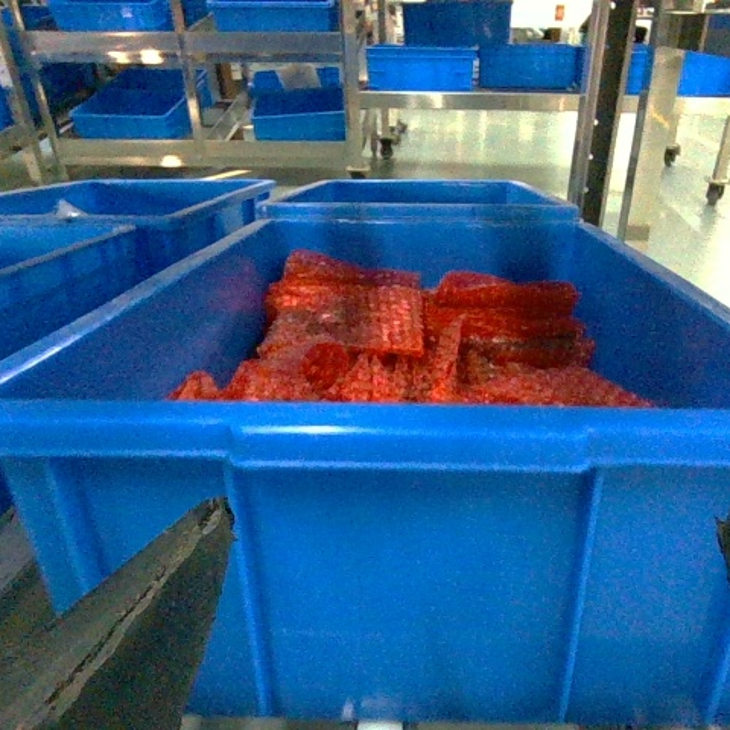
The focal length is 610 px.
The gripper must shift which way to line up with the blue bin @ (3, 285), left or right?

Left.

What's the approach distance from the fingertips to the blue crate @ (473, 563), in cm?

9.4 cm.

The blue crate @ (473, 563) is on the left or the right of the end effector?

Right.

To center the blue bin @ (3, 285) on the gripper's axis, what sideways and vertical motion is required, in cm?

Left: 30.5 cm, down: 8.5 cm.

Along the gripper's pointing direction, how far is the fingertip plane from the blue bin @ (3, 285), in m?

0.319 m.

